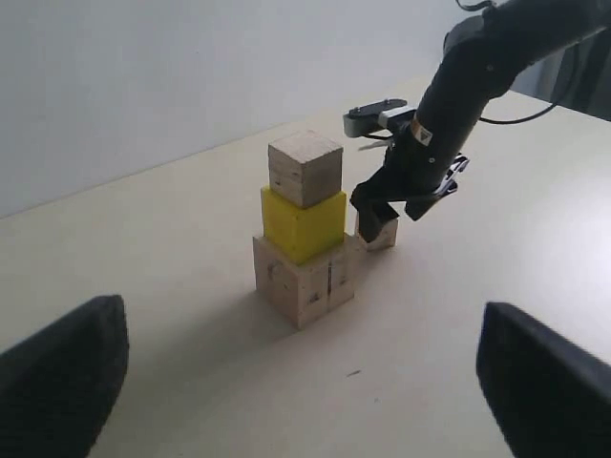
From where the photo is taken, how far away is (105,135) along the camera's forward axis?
685mm

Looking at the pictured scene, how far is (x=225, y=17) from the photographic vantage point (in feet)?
2.35

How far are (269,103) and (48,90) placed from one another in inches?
14.01

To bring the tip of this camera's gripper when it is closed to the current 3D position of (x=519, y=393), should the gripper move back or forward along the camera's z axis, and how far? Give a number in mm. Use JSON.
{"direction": "back", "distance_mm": 19}

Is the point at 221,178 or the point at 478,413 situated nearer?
the point at 478,413

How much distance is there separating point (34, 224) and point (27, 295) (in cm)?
14.0

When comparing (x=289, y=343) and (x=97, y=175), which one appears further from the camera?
(x=97, y=175)

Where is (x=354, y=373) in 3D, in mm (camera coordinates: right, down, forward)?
(48, 155, 443)

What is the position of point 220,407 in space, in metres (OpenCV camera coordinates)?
(-0.073, 0.176, 0.416)

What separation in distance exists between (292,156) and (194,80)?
0.39 metres

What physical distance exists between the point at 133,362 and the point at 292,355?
153 mm

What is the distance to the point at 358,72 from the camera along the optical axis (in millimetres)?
947

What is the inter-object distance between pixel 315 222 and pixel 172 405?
8.09 inches

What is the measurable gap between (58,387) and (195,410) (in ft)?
1.18

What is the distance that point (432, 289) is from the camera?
53.0 centimetres

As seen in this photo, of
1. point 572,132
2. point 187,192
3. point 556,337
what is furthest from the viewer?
point 572,132

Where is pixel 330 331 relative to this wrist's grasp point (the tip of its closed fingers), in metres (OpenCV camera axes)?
(0.027, 0.095, 0.364)

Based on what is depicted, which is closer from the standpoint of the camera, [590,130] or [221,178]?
[221,178]

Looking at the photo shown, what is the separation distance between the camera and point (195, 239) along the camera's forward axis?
0.61 metres

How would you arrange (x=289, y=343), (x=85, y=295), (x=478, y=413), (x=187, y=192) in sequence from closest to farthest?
(x=478, y=413) < (x=289, y=343) < (x=85, y=295) < (x=187, y=192)

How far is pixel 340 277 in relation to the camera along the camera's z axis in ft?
1.59

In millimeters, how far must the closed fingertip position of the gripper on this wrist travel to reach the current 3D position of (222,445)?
323

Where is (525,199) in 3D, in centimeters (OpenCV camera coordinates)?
(31.6, -1.2, 67.4)

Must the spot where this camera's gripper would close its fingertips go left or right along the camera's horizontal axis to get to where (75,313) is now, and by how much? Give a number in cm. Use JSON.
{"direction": "left", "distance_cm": 5.1}

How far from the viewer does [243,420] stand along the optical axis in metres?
0.41

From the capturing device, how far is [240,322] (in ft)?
1.62

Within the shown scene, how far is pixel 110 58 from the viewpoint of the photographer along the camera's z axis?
0.64 m
